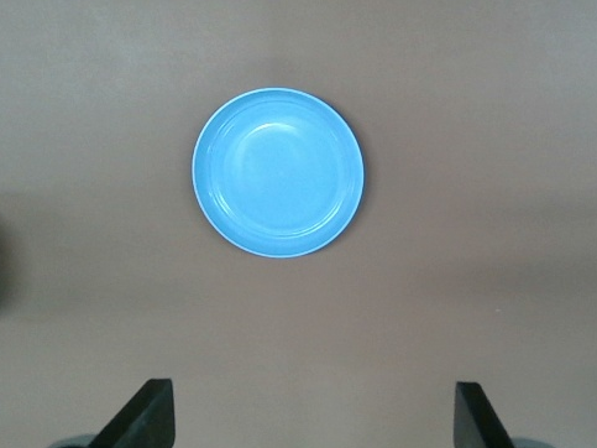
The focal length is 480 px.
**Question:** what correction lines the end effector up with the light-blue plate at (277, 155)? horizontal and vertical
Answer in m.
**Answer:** 0.071 metres to the left, then 0.087 metres up.

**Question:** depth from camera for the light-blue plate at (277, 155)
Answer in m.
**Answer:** About 0.564 metres.

